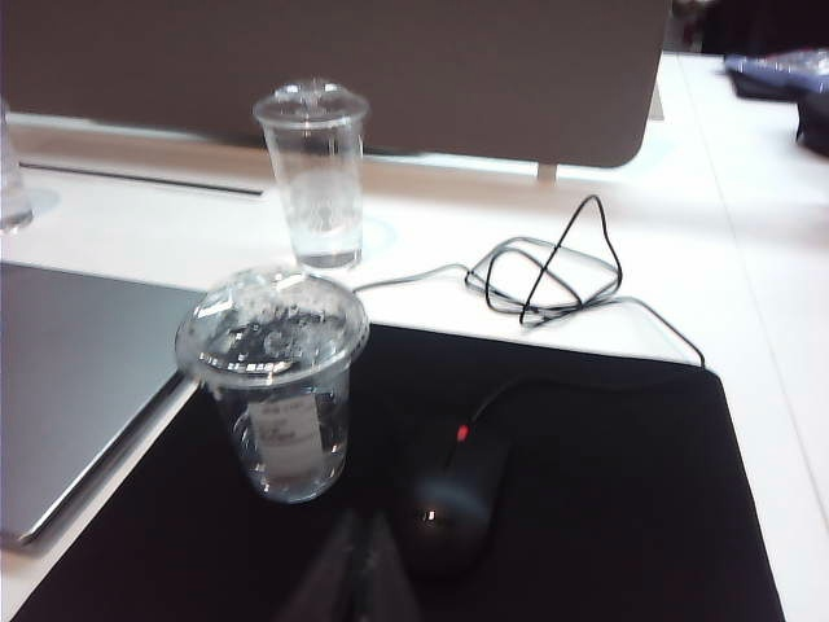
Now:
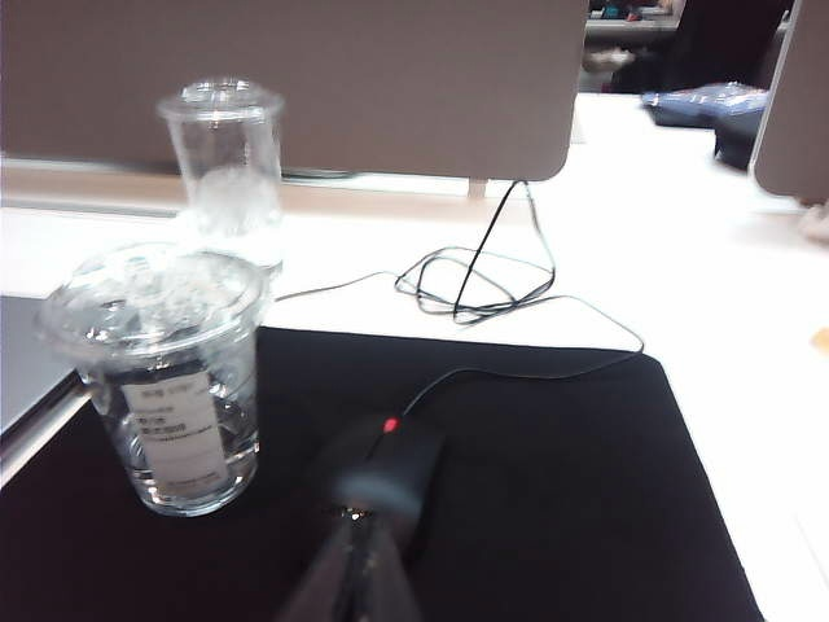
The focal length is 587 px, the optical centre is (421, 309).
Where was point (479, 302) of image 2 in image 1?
[548, 303]
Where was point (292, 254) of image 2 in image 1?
[369, 243]
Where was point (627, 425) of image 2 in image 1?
[682, 442]
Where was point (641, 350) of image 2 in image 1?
[701, 364]
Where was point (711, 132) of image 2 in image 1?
[794, 109]
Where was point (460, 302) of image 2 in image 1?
[530, 303]
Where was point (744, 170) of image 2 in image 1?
[826, 158]
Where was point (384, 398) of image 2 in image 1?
[456, 399]
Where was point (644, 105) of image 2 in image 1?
[726, 70]
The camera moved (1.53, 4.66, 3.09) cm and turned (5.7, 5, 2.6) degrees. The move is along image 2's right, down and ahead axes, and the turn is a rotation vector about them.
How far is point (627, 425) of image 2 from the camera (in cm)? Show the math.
Same point in image 1: (682, 442)
Lens distortion: small
Without the rotation = (682, 442) rotated by (-5.7, -5, -2.6) degrees = (636, 488)
Parallax in y = 488 − 425 = 63 px
Pixels from centre = 488 − 309 = 179 px
Depth = (focal length × move down − pixels from centre × move ahead) ÷ parallax = (587 × 4.66 − 179 × 3.09) ÷ 63 = (2735.42 − 553.11) ÷ 63 = 2182.31 ÷ 63 = 34.6 cm
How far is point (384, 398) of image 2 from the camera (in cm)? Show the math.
Same point in image 1: (456, 399)
Lens distortion: small
Without the rotation = (456, 399) rotated by (-5.7, -5, -2.6) degrees = (410, 459)
Parallax in y = 459 − 398 = 61 px
Pixels from centre = 459 − 309 = 150 px
Depth = (focal length × move down − pixels from centre × move ahead) ÷ parallax = (587 × 4.66 − 150 × 3.09) ÷ 61 = (2735.42 − 463.5) ÷ 61 = 2271.92 ÷ 61 = 37.2 cm
